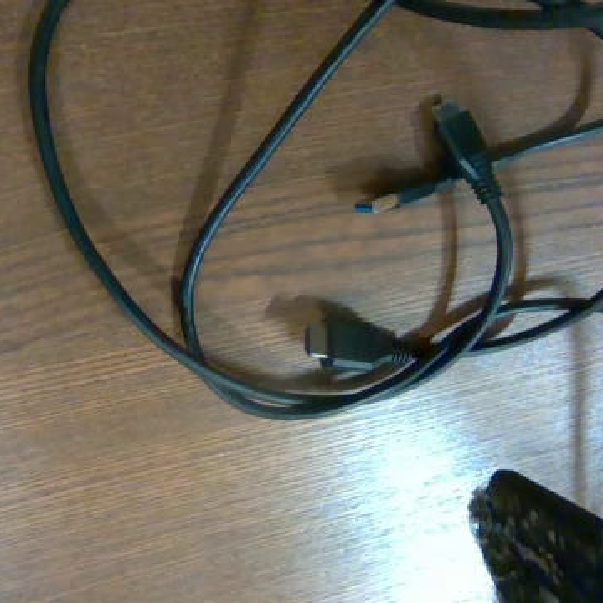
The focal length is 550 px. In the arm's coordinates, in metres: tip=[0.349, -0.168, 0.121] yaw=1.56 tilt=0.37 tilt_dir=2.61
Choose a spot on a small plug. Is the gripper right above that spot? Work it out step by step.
Small plug: at (349, 344)
Going straight down, the gripper lands at: (170, 344)
Error right in the image ≈ 0.073 m
Error up in the image ≈ 0.000 m
Image right, in the arm's axes = (cos(yaw), sin(yaw)) = (cos(1.56), sin(1.56)) = (0.011, 1.000)
Image up, in the arm's axes = (-sin(yaw), cos(yaw)) = (-1.000, 0.011)
Move = error right × image right + error up × image up = 0.073 × (0.011, 1.000) + 0.000 × (-1.000, 0.011) = (0.001, 0.073) m
New position = tip + move = (0.349, -0.168) + (0.001, 0.073) = (0.350, -0.095) m
Length of the move = √(0.001² + 0.073²) = 0.073 m
Lined up (within 0.02 m)? 0.073 ≥ 0.02, so no
